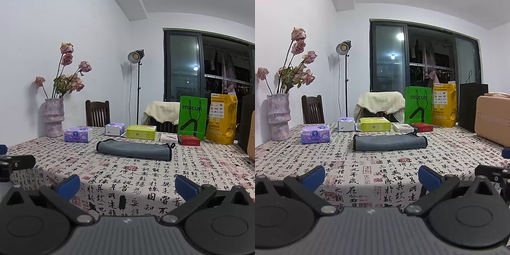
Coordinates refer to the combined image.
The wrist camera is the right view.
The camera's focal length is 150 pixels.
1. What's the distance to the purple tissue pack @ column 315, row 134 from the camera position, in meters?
The depth is 0.608 m.
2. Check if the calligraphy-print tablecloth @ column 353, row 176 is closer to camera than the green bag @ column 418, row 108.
yes
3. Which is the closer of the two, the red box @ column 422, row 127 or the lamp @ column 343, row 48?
The red box is nearer.
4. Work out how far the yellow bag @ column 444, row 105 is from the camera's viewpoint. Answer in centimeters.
Its depth is about 98.2 cm.
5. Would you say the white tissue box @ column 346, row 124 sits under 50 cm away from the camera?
no
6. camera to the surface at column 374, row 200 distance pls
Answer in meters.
It's 0.342 m away.
